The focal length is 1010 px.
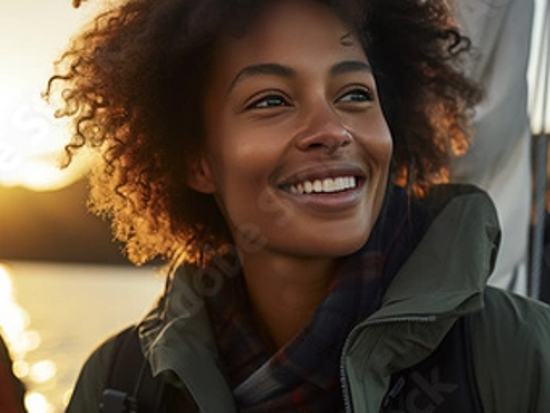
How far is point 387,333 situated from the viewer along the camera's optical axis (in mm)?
1652

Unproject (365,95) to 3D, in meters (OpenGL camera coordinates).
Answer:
(0.17, 0.21, -1.90)

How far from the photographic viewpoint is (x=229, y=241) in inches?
88.9

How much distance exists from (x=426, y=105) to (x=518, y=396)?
944 millimetres

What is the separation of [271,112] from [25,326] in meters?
35.5

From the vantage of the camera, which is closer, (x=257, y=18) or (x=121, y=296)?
(x=257, y=18)

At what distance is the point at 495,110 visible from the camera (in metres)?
2.82

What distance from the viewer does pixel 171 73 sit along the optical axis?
211 centimetres

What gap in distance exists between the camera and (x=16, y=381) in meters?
3.00

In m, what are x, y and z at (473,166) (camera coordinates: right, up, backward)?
(0.55, 0.11, -2.81)

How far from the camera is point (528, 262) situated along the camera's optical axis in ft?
9.65

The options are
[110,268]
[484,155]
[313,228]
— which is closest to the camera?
[313,228]

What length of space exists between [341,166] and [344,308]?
0.25 metres

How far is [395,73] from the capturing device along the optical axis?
7.40 feet

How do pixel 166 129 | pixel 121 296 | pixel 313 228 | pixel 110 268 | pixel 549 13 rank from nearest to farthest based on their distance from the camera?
pixel 313 228
pixel 166 129
pixel 549 13
pixel 121 296
pixel 110 268

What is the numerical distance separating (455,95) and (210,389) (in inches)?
38.4

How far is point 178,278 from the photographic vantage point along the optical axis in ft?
7.01

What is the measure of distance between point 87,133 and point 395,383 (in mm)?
1004

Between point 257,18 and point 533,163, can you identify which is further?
point 533,163

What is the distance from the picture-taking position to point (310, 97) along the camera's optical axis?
184cm

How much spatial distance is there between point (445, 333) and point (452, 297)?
6 cm

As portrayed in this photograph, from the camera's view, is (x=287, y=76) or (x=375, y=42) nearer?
(x=287, y=76)

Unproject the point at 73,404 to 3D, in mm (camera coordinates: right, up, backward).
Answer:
(-409, -401, -2057)
